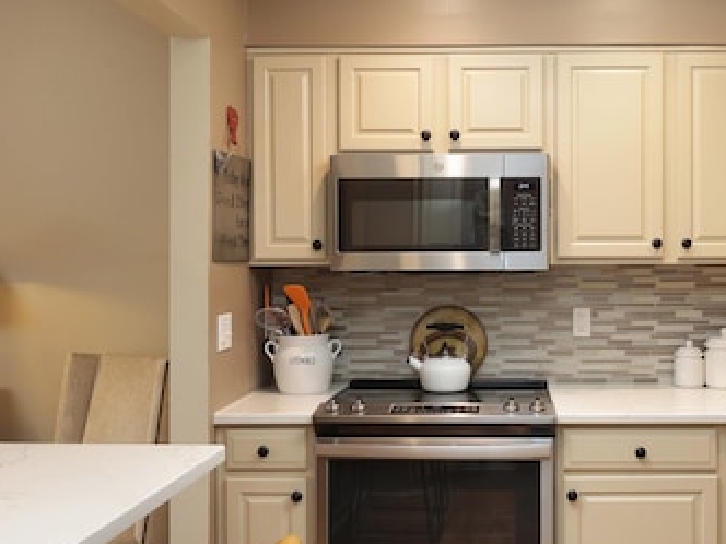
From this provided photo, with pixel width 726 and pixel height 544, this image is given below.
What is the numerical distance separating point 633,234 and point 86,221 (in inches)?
80.4

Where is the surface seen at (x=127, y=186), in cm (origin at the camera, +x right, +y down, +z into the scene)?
(-87, -32, 323)

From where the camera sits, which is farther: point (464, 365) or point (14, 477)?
point (464, 365)

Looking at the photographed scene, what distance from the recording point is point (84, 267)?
3268mm

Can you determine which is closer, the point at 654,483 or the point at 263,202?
the point at 654,483

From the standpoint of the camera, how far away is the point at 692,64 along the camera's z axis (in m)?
2.69

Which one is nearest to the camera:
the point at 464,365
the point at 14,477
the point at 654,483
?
the point at 14,477

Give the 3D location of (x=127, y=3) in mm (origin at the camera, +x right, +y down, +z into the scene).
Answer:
(-625, -732, 2333)

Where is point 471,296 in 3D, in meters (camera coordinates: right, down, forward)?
(0.42, 0.09, 3.12)

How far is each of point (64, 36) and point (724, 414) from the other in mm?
2747

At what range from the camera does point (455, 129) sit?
9.30ft

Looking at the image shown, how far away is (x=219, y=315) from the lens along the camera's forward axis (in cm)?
275

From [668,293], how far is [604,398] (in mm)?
576

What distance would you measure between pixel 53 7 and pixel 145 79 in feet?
1.44

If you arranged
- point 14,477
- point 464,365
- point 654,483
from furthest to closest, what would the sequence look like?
point 464,365
point 654,483
point 14,477

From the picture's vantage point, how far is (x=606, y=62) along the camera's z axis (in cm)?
275

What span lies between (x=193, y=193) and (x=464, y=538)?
53.9 inches

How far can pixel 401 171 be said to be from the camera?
2.78 metres

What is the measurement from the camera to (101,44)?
3.25m

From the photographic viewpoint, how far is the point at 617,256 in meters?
2.75

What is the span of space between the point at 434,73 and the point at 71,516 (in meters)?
2.05

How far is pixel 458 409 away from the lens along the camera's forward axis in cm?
257

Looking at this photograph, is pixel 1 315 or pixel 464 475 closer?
pixel 464 475
